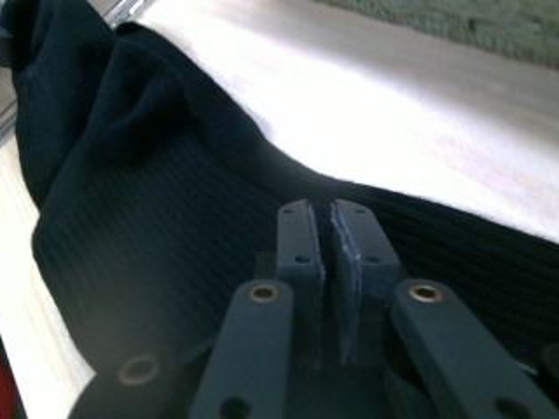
* **which nearer the point at x=289, y=261 vs the point at x=35, y=245:** The point at x=289, y=261.
* **viewer distance to the point at x=386, y=46:** 147 millimetres.
* **direct distance the point at x=402, y=124–the point at x=386, y=46:** 39 millimetres.
